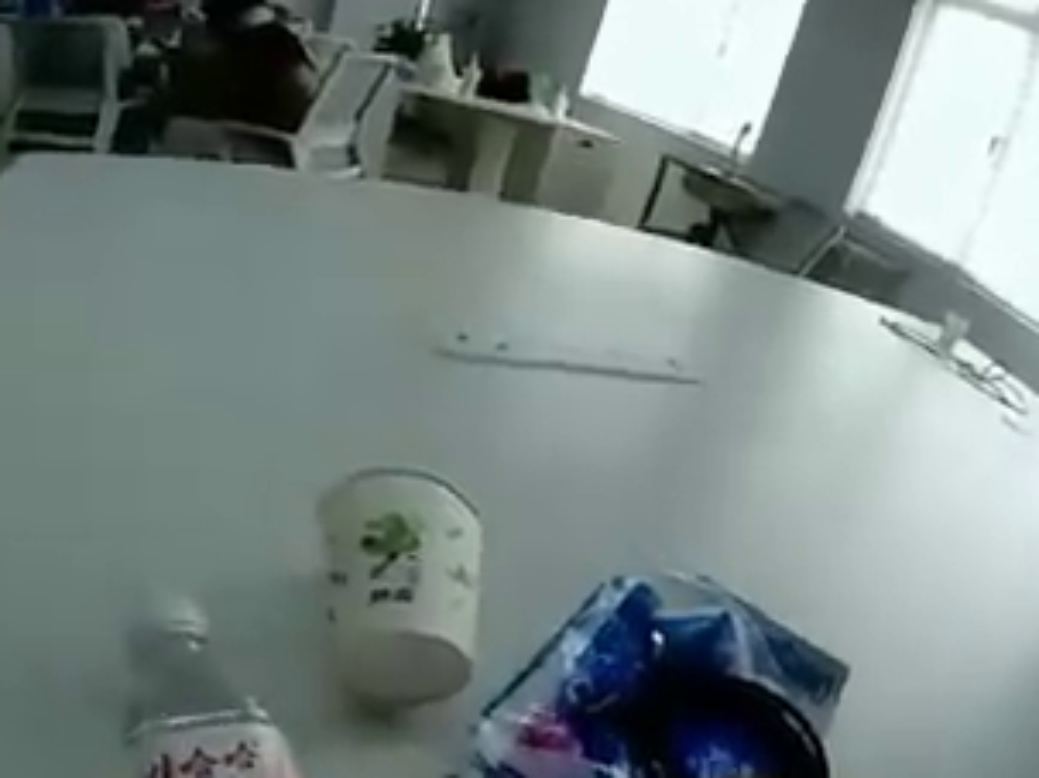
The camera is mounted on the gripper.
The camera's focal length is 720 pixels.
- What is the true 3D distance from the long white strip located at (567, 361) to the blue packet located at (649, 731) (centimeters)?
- 40.5 cm
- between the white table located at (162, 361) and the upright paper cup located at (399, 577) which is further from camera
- the white table
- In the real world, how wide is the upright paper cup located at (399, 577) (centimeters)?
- 5.9 cm
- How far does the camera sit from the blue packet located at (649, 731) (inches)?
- 10.4 in
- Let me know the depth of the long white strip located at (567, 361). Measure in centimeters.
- 61.4 cm
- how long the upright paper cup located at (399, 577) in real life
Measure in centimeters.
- 9.5 cm
